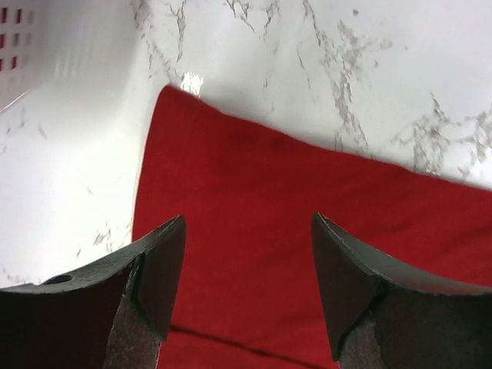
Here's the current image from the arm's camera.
What forward distance along the tool axis separates the fingertips from the red cloth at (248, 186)? (in centimetres) Tell me briefly. Roughly 4.9 cm ahead of the tips.
